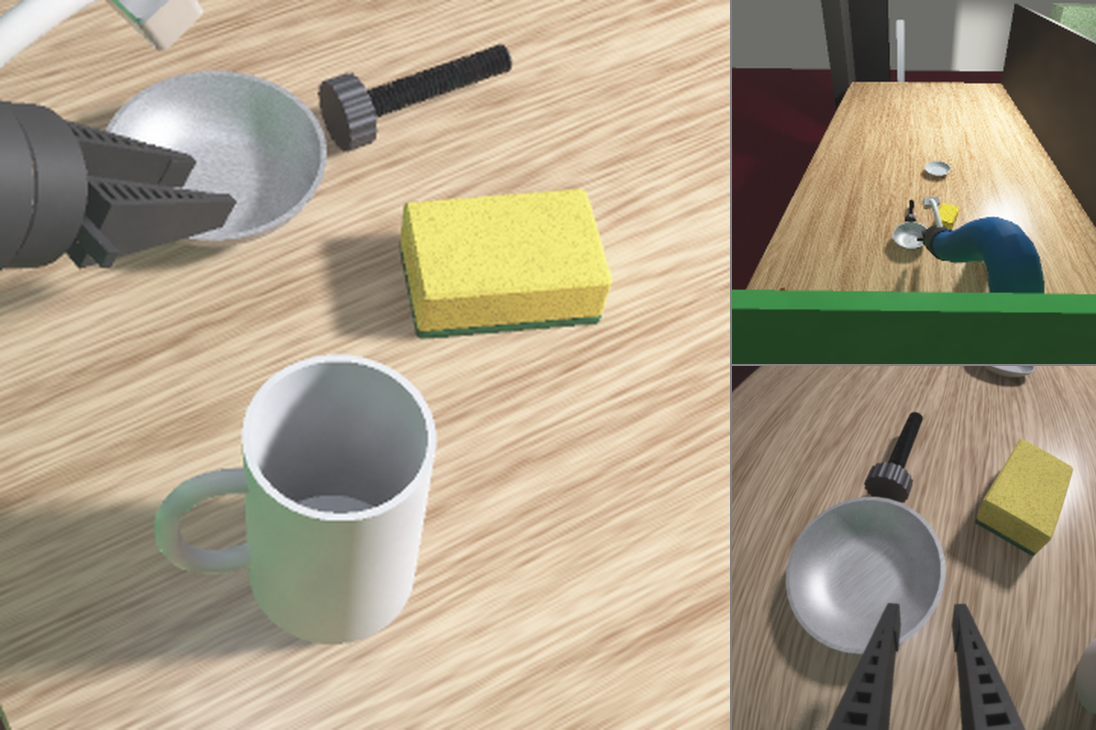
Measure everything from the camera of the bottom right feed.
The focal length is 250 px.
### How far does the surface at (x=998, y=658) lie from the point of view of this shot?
16.0 cm

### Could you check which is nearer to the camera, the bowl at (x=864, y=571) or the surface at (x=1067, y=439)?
the bowl at (x=864, y=571)

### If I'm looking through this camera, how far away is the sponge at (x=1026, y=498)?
17.3 cm

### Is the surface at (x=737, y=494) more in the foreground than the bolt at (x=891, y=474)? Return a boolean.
false

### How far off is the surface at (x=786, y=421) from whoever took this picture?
27.7 cm

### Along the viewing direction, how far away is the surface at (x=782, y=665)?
16.0 cm

